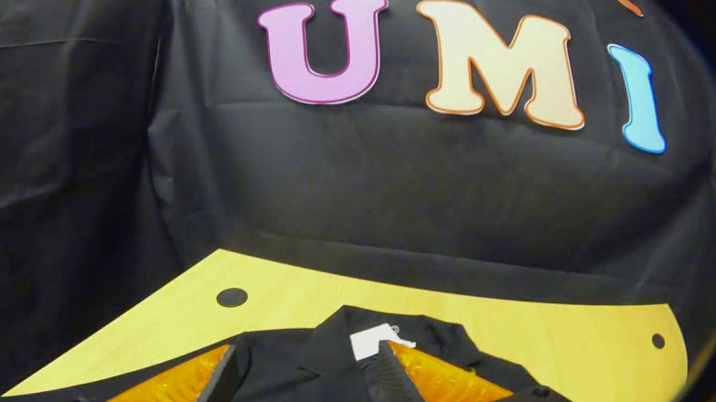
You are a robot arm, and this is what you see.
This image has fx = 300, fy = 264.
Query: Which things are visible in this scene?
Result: Black garment, white tag, yellow table, black backdrop, colourful letters, orange gripper fingers
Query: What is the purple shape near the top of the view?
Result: It is a cut-out of the letter U.
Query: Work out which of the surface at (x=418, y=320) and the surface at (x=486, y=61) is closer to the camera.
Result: The closer one is the surface at (x=418, y=320).
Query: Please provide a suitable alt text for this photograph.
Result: A black garment with a white tag lies on a yellow table in front of a black backdrop bearing colourful letters.
